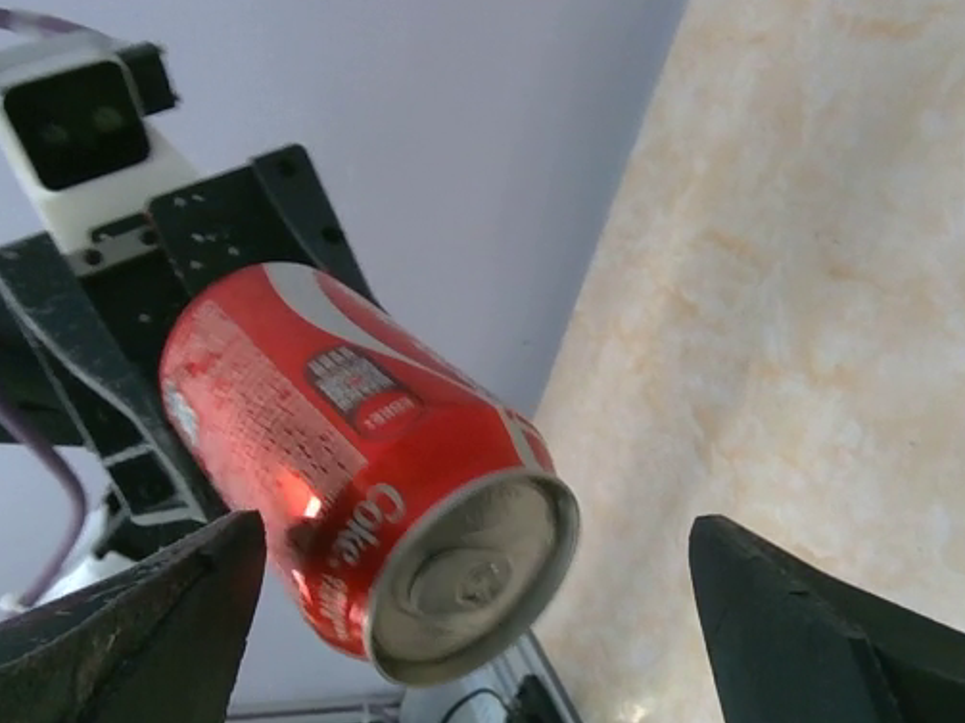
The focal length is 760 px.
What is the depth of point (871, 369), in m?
0.393
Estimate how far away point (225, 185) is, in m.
0.271
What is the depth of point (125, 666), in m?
0.090
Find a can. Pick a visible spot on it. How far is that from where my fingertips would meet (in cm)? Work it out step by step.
Where the fingertips would meet: pixel (479, 517), depth ≈ 14.9 cm
Can: pixel (411, 499), depth ≈ 14.0 cm
Ahead = object depth - fingertip depth = 14.0 - 14.9 = -0.9 cm
Right of the fingertips ≈ -1.3 cm
Down from the fingertips ≈ -0.4 cm
Total distance = √(ahead² + right² + down²) = √((-0.9)² + (-1.3)² + (-0.4)²) = 1.6 cm
